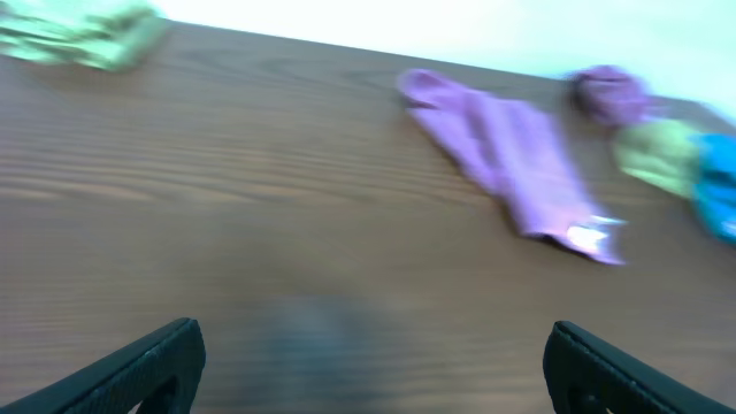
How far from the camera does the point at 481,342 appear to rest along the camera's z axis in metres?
0.268

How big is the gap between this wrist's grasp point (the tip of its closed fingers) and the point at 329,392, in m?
0.147

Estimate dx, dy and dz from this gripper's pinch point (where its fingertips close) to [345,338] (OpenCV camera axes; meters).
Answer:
(-0.016, 0.052, 0.150)

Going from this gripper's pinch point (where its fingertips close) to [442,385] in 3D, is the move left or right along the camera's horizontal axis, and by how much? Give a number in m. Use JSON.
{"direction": "right", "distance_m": 0.047}

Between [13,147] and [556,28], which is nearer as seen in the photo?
[13,147]

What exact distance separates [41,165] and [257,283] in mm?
196

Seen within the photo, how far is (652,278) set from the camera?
36.7 centimetres

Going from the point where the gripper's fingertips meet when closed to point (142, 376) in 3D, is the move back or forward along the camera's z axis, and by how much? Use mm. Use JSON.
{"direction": "back", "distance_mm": 24}

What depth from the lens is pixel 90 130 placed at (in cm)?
32.2

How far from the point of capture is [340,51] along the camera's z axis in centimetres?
56.7

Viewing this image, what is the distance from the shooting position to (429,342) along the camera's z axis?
0.850 feet

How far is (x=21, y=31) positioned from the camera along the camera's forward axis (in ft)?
1.166

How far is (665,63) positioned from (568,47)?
0.254 m

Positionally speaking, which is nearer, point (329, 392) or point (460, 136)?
point (329, 392)

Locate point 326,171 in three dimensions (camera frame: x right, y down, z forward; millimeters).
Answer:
(-43, -35, 359)

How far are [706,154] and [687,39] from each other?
40.0 cm

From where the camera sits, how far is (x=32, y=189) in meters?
0.267

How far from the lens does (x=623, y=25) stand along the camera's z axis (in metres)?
0.691

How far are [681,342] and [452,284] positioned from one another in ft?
0.684

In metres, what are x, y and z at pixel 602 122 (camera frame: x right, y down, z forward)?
(0.388, -0.144, 0.623)

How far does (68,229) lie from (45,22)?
24.6cm

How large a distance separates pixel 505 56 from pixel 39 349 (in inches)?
28.90

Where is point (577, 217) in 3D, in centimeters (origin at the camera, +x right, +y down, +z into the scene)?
(20.4, 1.0, 36.6)

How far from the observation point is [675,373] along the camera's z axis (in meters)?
0.291

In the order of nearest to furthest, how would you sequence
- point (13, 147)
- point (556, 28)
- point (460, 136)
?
point (13, 147) < point (460, 136) < point (556, 28)

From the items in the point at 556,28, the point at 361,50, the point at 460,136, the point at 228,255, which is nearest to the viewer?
the point at 228,255

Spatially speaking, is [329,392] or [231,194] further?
[231,194]
